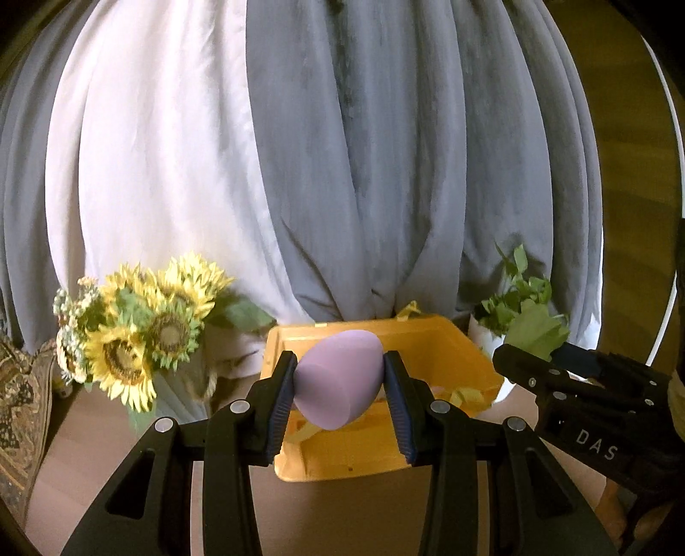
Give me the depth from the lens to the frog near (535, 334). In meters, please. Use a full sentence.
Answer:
The camera is separated from the frog near (535, 334) by 0.127 m.
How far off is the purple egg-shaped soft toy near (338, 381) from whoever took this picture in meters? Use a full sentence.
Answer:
The estimated depth of the purple egg-shaped soft toy near (338, 381) from the camera is 0.100 m.
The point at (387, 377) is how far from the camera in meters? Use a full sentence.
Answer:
Seen from the camera, the point at (387, 377) lies at a depth of 0.108 m.
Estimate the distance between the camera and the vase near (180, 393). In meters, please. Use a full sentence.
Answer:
From the lens, the vase near (180, 393) is about 0.281 m away.
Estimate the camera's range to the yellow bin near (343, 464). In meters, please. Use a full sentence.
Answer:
The distance between the camera and the yellow bin near (343, 464) comes out to 0.291 m.
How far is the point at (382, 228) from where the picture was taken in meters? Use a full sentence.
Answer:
The scene depth at the point at (382, 228) is 0.416 m.
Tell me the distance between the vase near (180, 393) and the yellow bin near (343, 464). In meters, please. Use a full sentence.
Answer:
The distance separating the vase near (180, 393) and the yellow bin near (343, 464) is roughly 0.233 m.
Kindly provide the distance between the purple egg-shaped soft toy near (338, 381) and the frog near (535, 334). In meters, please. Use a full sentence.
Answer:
Measured in 3D, the distance from the purple egg-shaped soft toy near (338, 381) to the frog near (535, 334) is 0.123 m.
